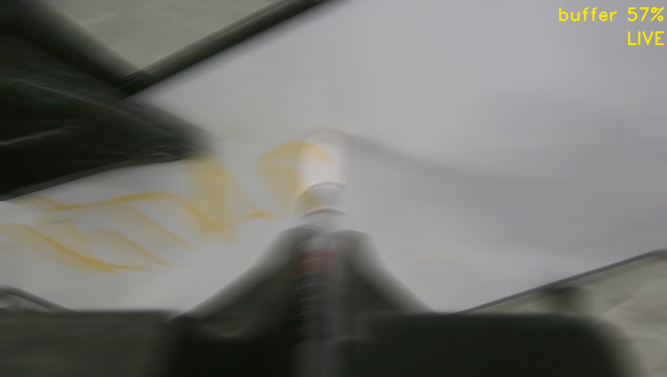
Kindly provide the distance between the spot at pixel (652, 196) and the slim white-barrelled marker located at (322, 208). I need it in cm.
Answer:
approximately 23.6 centimeters
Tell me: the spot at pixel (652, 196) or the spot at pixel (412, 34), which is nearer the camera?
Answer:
the spot at pixel (412, 34)
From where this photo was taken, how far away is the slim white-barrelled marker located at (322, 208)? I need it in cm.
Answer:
approximately 14.7 centimeters
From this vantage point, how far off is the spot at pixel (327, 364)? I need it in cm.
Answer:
approximately 9.2 centimeters
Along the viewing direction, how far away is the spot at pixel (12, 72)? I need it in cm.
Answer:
approximately 12.6 centimeters
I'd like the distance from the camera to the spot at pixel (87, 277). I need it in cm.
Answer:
approximately 23.4 centimeters
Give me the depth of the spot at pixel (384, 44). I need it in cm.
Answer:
approximately 15.3 centimeters
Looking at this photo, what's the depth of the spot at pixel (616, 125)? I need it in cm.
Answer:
approximately 20.4 centimeters
